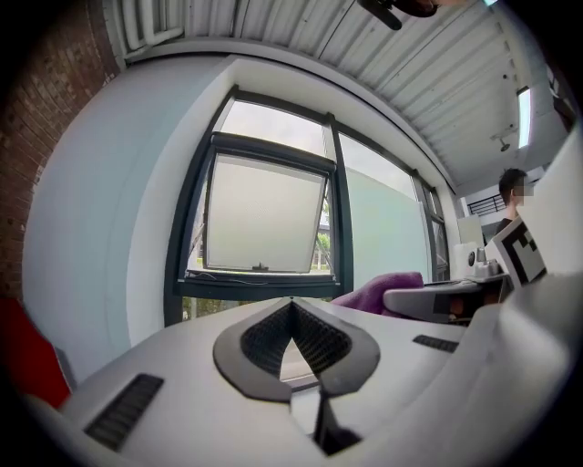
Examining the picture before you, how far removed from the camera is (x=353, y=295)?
15.7cm

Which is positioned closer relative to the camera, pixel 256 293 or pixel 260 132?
pixel 256 293

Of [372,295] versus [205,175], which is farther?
[205,175]

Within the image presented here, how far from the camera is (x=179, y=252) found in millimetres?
477

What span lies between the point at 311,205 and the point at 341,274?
507 mm

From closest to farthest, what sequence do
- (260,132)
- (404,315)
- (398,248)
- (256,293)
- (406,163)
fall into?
(404,315) < (256,293) < (260,132) < (398,248) < (406,163)

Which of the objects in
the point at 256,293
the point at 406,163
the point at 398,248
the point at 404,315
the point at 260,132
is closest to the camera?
the point at 404,315

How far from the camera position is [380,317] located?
68 mm

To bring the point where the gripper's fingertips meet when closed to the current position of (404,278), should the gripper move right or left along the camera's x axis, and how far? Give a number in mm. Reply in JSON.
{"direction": "right", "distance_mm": 129}

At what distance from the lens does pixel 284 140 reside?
0.906m

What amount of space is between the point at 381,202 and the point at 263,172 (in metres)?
1.066

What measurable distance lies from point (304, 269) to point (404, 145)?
1908 millimetres

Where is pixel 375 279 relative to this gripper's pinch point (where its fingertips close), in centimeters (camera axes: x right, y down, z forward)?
(9.7, 0.6, 4.1)

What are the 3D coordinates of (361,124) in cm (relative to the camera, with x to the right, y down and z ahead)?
(71.4, -110.7, 110.9)

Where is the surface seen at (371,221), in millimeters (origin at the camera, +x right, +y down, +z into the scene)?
(654, -90, 1036)

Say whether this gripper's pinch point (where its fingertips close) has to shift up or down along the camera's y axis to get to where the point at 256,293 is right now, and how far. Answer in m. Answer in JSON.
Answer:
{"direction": "down", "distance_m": 0.214}

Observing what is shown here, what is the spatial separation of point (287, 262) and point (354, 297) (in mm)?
841

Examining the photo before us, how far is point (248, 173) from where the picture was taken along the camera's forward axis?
2.629 feet

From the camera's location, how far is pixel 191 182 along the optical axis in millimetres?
529

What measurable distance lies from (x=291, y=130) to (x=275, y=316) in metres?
1.217

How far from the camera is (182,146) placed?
1.340ft

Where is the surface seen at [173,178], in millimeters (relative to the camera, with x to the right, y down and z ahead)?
(-452, -206, 410)

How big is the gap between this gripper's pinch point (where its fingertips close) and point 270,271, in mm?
879

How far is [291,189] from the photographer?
0.901 m

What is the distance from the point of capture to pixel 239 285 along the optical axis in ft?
1.758

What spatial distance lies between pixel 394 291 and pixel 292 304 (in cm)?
12.4
